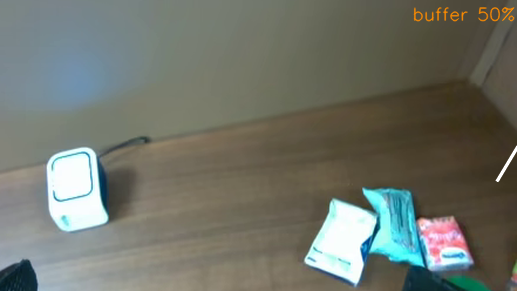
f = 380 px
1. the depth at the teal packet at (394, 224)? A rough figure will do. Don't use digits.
fifty-six centimetres
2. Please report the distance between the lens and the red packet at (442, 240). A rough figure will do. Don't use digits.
fifty-four centimetres
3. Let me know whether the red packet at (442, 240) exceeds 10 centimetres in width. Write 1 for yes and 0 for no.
0
